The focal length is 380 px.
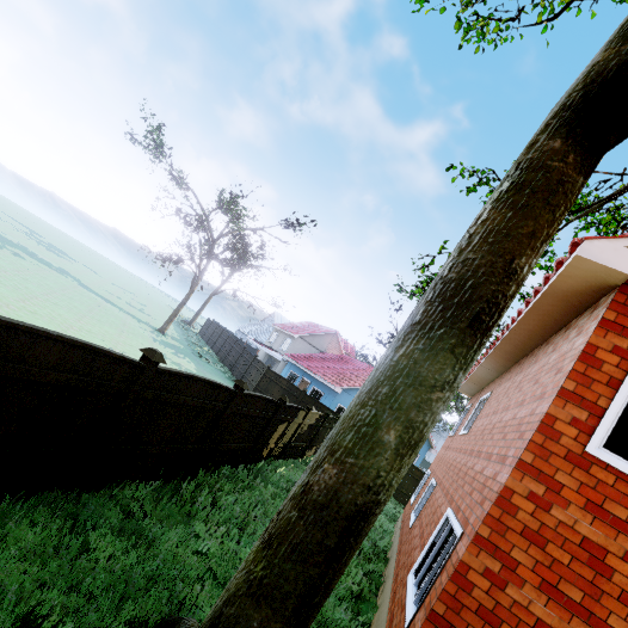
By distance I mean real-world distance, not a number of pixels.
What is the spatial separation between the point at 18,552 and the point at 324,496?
3.80m

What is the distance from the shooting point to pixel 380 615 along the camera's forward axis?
6.96 meters

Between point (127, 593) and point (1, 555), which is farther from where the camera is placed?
point (127, 593)

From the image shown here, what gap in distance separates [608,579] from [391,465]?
11.0 feet

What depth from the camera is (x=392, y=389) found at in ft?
9.03

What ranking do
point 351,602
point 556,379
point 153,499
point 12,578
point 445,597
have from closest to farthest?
point 12,578, point 445,597, point 556,379, point 153,499, point 351,602

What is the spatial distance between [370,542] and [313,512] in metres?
9.83

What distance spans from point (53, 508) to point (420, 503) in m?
10.4

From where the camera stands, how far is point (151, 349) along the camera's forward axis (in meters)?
5.48

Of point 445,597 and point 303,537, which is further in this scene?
point 445,597

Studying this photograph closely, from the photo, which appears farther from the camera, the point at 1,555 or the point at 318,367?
the point at 318,367

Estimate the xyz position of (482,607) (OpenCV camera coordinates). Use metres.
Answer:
(1.87, 3.27, 4.13)

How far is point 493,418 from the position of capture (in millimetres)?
7906

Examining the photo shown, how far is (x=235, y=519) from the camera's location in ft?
24.4

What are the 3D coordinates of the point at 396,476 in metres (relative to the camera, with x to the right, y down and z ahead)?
(0.59, 1.18, 2.69)

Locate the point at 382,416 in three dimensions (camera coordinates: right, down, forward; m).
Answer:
(0.49, 0.74, 2.72)

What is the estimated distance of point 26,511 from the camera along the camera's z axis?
14.4 ft

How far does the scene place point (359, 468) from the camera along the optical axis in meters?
2.65

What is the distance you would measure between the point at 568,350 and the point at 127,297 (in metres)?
41.6

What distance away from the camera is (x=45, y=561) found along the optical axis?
4.04 m

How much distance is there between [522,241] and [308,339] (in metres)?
42.3

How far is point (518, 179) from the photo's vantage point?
9.45 feet

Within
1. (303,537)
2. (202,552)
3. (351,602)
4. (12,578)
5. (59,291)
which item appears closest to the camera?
(303,537)
